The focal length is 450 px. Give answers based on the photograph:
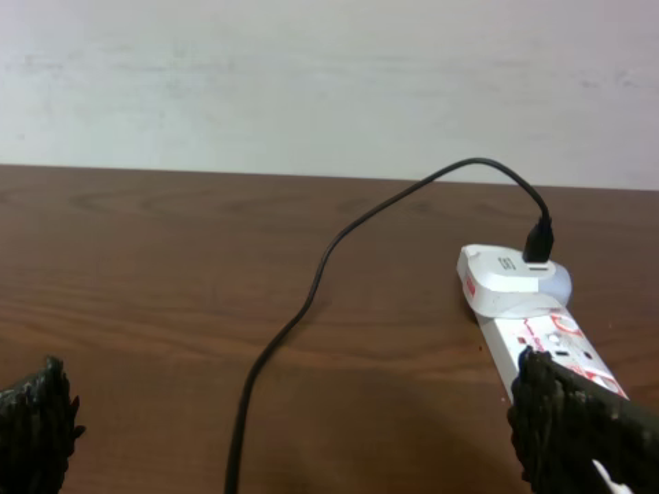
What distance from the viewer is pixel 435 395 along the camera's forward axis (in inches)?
12.14

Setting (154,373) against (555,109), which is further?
(555,109)

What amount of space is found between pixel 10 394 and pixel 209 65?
21.40 inches

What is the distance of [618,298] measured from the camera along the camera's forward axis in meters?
0.412

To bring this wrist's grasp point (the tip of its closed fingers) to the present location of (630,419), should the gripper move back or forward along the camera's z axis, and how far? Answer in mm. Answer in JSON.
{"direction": "back", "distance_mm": 23}

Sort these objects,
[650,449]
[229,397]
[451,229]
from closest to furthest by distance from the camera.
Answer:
[650,449] → [229,397] → [451,229]

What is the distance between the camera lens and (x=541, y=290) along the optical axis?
0.336 m

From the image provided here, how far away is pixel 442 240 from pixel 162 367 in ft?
1.010

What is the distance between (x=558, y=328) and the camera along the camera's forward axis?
1.105 ft

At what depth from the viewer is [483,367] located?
33.3 centimetres

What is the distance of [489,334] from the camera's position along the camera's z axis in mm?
351

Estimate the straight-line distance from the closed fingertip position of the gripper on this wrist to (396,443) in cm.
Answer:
20.6

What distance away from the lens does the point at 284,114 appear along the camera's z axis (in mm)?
580

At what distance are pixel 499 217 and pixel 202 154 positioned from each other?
1.279ft

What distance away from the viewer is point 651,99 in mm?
573

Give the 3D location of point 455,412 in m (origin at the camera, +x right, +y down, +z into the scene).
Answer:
(0.081, 0.107, 0.298)

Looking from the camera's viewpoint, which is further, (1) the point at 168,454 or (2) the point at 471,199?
(2) the point at 471,199

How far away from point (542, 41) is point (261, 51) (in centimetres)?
33.1

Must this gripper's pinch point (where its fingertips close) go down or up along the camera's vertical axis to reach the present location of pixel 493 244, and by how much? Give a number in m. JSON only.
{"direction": "up", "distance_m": 0.037}

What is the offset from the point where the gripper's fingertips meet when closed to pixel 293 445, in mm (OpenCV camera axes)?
(-13, 86, 175)

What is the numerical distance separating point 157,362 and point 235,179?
341mm

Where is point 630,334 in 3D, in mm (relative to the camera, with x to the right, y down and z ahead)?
(235, 68, 372)

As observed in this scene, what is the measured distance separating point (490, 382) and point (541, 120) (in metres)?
0.398

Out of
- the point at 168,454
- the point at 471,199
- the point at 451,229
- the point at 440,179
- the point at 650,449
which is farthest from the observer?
the point at 440,179

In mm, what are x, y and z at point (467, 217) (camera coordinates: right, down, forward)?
(157, -34, 531)

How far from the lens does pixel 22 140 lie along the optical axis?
0.594 m

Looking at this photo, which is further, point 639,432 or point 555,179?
point 555,179
